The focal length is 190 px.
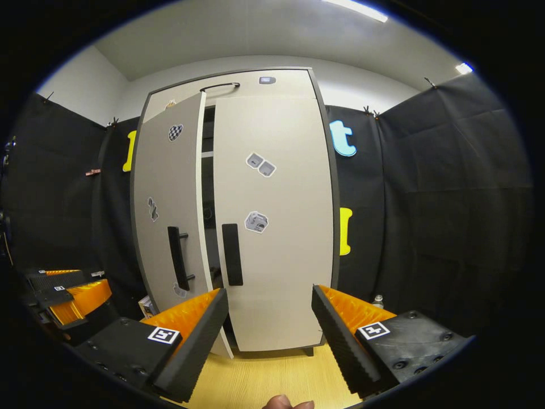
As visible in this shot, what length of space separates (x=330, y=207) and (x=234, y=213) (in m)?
0.21

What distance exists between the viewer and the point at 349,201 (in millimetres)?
1035

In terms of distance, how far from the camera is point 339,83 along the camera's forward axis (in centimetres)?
110.4

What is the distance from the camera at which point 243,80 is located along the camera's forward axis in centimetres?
39.8

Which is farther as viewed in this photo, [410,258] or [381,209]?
[381,209]

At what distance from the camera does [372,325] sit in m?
0.07

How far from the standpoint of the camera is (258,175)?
38.1 cm

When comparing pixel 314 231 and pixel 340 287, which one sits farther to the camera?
pixel 340 287

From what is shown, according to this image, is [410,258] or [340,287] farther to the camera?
[340,287]

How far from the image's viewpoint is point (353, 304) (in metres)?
0.10

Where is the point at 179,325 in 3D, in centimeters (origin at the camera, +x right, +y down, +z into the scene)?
(-5.4, 8.1, 7.4)

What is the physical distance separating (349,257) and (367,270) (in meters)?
0.21

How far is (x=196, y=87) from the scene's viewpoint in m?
0.39

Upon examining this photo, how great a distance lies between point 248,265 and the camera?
376 millimetres

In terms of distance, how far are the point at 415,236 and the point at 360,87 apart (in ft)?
4.49

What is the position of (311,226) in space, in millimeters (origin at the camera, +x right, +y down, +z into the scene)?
(86, 55, 388)

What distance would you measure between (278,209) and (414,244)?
939mm

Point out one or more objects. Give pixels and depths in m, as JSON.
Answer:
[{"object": "shoe cabinet", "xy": [274, 238], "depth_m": 0.382}]
